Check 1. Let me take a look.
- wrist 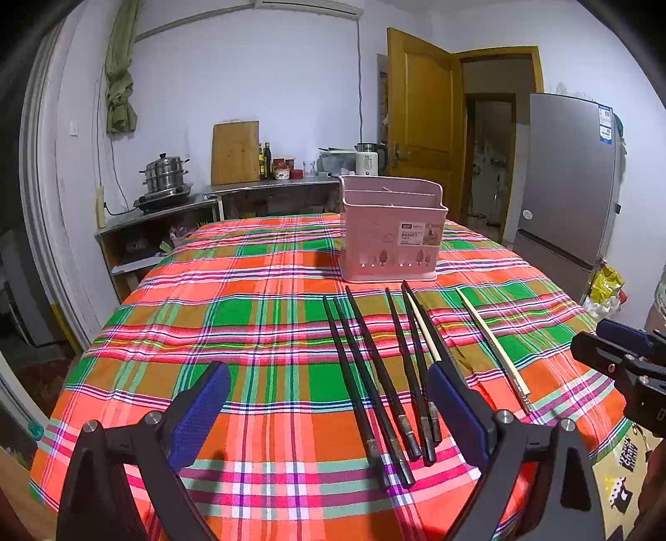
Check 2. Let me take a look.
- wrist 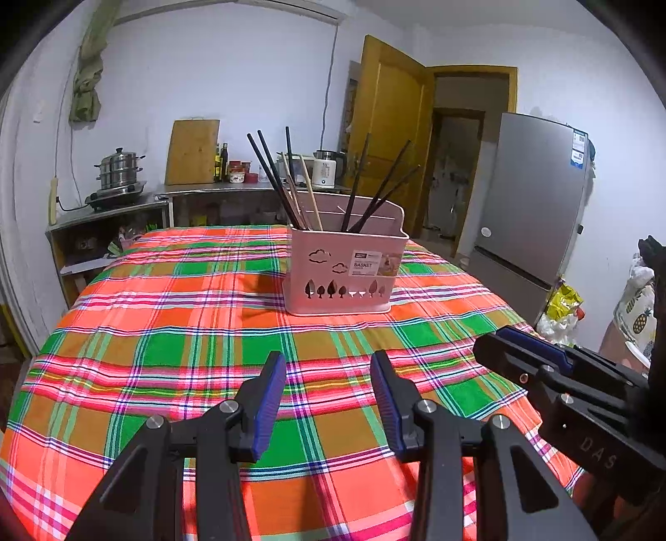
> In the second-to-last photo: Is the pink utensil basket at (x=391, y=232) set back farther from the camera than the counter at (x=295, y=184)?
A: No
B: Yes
A: No
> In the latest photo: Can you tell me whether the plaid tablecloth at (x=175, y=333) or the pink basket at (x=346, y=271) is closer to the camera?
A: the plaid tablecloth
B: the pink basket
A: the plaid tablecloth
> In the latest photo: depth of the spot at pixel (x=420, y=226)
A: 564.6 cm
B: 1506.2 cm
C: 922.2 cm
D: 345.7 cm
D: 345.7 cm
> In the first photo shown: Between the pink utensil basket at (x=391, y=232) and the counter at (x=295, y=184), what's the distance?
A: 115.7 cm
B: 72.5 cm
A: 115.7 cm
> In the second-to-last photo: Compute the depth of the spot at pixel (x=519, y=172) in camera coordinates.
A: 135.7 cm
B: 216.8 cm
B: 216.8 cm
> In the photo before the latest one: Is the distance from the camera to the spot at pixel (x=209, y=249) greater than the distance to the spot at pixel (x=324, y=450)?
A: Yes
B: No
A: Yes
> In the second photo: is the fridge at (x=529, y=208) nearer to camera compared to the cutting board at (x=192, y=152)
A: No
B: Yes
B: Yes
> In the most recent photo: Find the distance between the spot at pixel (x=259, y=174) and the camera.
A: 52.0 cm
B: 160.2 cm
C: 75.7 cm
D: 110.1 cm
B: 160.2 cm
